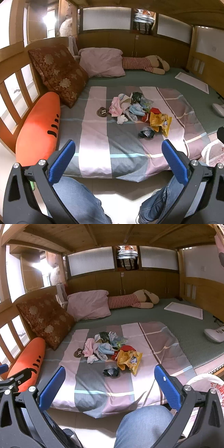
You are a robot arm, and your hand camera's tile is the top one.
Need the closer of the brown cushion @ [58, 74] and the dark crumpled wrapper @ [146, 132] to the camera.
The dark crumpled wrapper.
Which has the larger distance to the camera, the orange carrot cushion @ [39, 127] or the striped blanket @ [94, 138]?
The striped blanket.
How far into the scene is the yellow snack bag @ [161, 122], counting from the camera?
Approx. 474 mm.
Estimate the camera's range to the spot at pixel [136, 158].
Approx. 392 mm.
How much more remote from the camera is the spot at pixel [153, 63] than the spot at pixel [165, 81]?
Approx. 177 mm.
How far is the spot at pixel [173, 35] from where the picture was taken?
Approx. 1188 mm.
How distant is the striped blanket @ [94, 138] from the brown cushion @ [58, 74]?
Approx. 456 mm.
